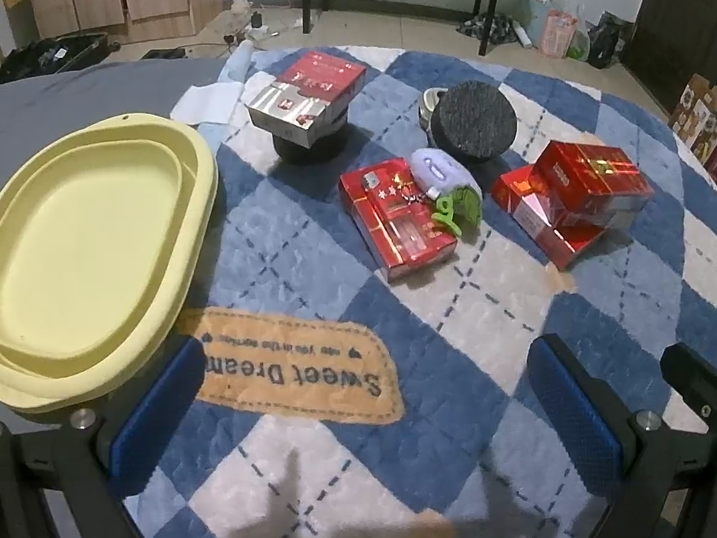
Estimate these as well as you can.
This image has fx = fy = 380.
Would turning the camera right reduce the error in centring the dark round disc?
1) no
2) yes
=> 2
Would the test x < width / 2 evaluate to true for the dark round disc?
1) yes
2) no
=> 2
